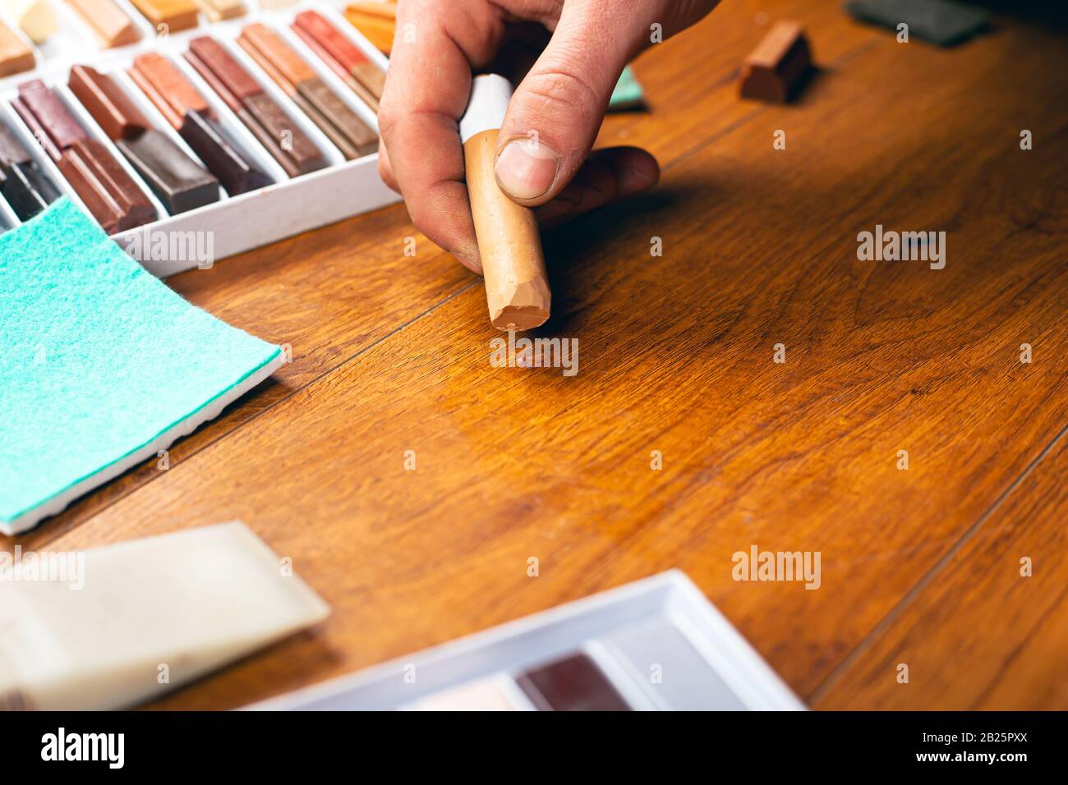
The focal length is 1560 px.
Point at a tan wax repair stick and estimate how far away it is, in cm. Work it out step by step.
Position in the image: (501, 218)
Edge pixels: (476, 77), (522, 329)
Apparent size = √((522 − 476)² + (329 − 77)²) = 256 px
True size ≈ 7.2 cm
Distance = focal length × true size / apparent size = 1560 × 7.2 / 256 = 43.9 cm
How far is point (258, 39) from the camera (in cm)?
54.9
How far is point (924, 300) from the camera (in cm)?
47.7
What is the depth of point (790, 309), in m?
0.472
